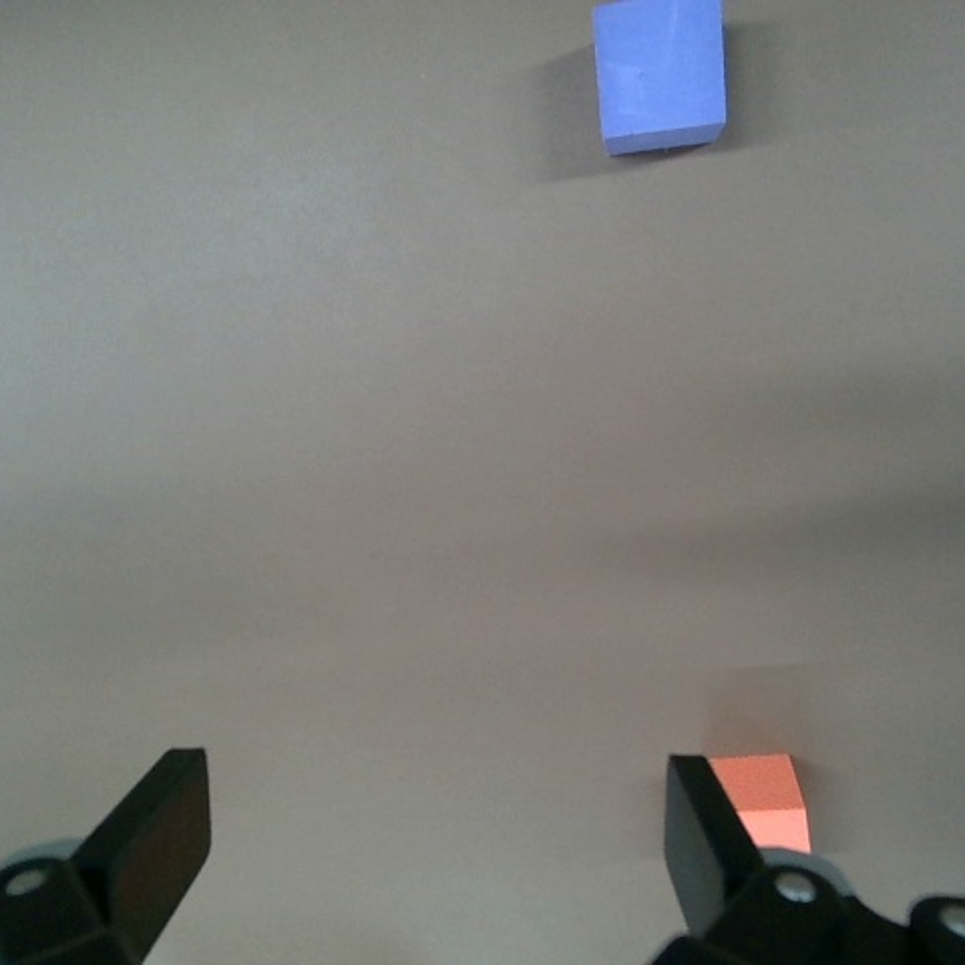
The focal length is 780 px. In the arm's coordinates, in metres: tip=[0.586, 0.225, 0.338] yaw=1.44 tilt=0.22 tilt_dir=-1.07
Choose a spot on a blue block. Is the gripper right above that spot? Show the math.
Blue block: at (658, 49)
Spot straight below the gripper: (568, 450)
Error right in the image: about 0.046 m
Error up in the image: about 0.211 m
Image right, in the arm's axes = (cos(yaw), sin(yaw)) = (cos(1.44), sin(1.44)) = (0.130, 0.991)
Image up, in the arm's axes = (-sin(yaw), cos(yaw)) = (-0.991, 0.130)
Move = error right * image right + error up * image up = 0.046 * (0.130, 0.991) + 0.211 * (-0.991, 0.130) = (-0.203, 0.073) m
New position = tip + move = (0.586, 0.225) + (-0.203, 0.073) = (0.383, 0.298) m
Length of the move = sqrt((-0.203)^2 + 0.073^2) = 0.216 m
Lined up (within 0.02 m)? 0.216 >= 0.02, so no
